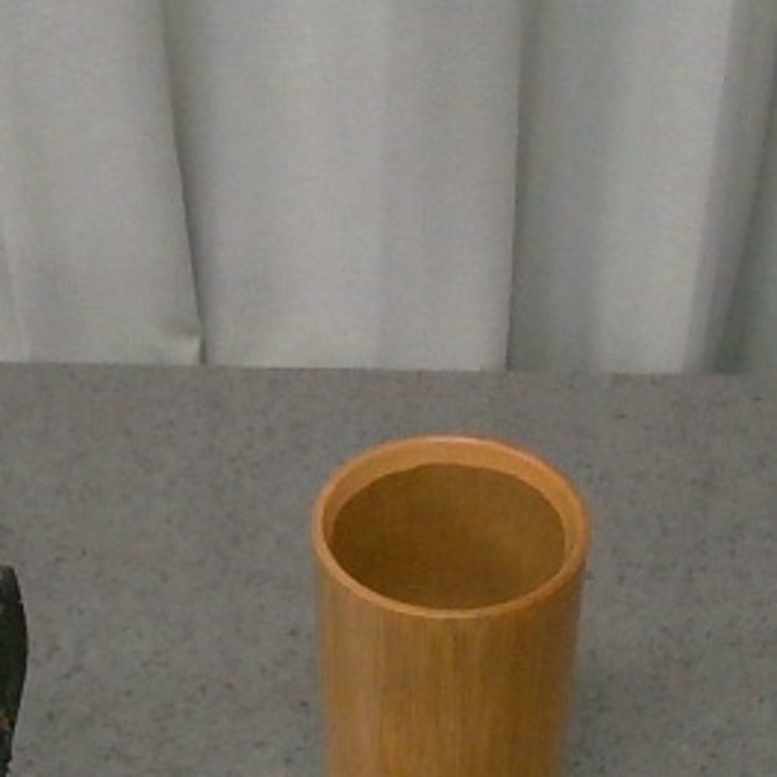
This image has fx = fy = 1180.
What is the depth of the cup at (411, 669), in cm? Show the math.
Physical size ≈ 7.3 cm
Opposite edges: (322, 669), (572, 669)
Apparent size = 572 - 322 = 250 px
Depth = focal length · physical size / apparent size = 1180 · 7.3 / 250 = 34.5 cm
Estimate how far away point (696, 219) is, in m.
0.609
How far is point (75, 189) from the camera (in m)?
0.595
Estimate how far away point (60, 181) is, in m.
0.593
